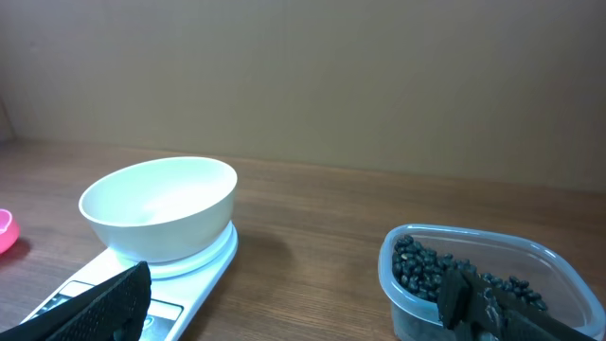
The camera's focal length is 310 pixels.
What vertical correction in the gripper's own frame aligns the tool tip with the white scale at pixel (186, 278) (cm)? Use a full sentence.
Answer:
The up/down move of the end effector in its own frame that lines it up with the white scale at pixel (186, 278) is 16.6 cm down.
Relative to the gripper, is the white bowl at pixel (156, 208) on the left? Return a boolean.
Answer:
True
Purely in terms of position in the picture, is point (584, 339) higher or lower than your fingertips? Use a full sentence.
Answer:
In the picture, point (584, 339) appears lower than the fingertips.
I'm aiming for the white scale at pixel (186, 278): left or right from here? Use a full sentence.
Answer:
To line up with the white scale at pixel (186, 278), the gripper must shift left.
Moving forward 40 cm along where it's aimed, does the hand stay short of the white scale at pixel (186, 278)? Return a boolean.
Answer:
False
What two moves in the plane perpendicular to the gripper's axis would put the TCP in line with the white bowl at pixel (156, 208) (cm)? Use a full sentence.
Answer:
Aligning the claw with the white bowl at pixel (156, 208) in the end effector's frame takes 19.0 cm left and 14.2 cm down.
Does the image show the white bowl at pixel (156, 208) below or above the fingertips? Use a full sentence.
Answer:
In the image, the white bowl at pixel (156, 208) is above the fingertips.
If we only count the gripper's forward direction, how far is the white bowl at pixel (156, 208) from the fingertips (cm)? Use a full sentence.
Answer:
For the fingertips to be even with the white bowl at pixel (156, 208), the arm must advance 27.1 cm.
